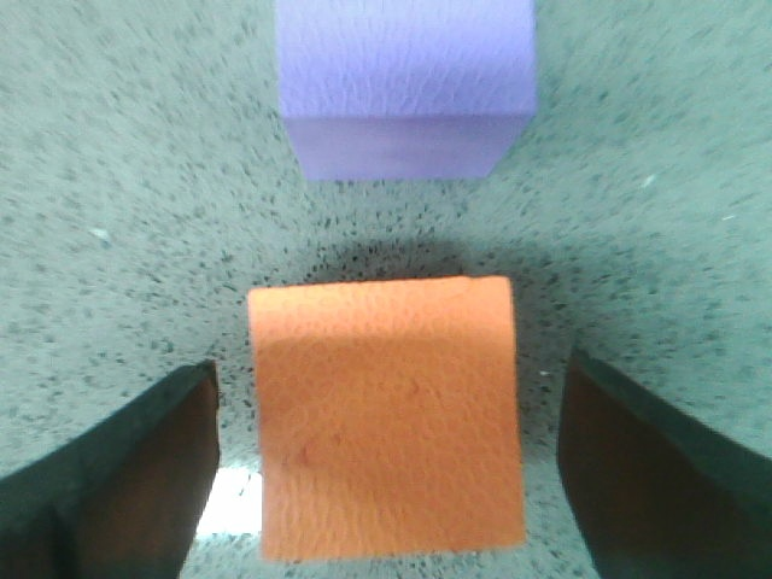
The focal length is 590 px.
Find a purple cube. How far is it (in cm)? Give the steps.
Location: (401, 89)
Opposite edges: (280, 89), (534, 89)
Size in the image = 534 - 280 = 254 px
True size: about 6.0 cm
Distance from the camera = focal length * true size / size in the image = 590 * 6.0 / 254 = 13.9 cm
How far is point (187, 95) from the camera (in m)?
0.200
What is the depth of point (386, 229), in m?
0.197
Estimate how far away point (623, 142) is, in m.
0.201
